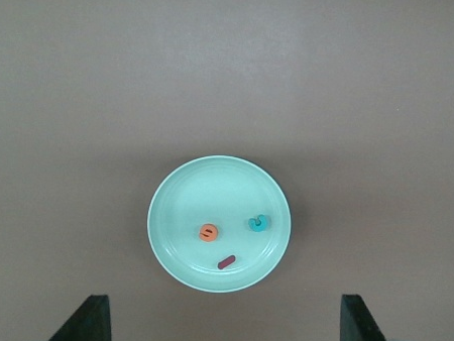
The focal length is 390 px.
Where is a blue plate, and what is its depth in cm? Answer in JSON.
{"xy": [224, 192], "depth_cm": 55.3}
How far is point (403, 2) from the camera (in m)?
0.526
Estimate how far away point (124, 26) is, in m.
0.516
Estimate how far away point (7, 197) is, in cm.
54.5
